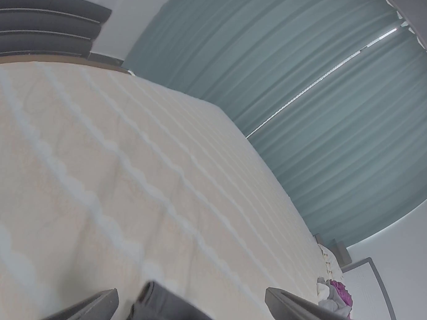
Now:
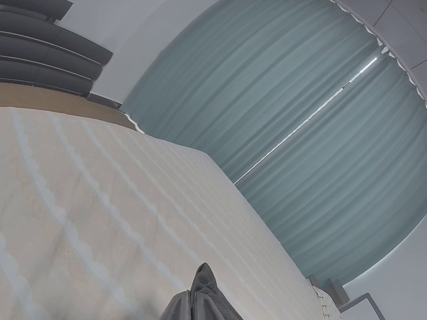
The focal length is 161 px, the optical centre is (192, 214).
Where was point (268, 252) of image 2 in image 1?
[280, 203]
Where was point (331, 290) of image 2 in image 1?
[335, 250]
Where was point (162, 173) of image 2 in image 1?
[185, 120]
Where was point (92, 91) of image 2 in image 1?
[92, 50]
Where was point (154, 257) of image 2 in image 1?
[193, 186]
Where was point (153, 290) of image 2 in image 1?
[197, 212]
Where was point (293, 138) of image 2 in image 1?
[307, 95]
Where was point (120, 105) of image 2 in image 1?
[122, 62]
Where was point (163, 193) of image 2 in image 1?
[190, 137]
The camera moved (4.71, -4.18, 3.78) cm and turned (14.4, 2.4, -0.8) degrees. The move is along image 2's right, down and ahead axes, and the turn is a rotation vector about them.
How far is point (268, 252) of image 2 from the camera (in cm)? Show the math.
Match in image 1: (280, 203)
Lens distortion: too large to triangulate
Depth ≈ 71.3 cm
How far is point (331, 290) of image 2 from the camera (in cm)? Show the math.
Match in image 1: (335, 250)
Lens distortion: too large to triangulate
Depth ≈ 128.6 cm
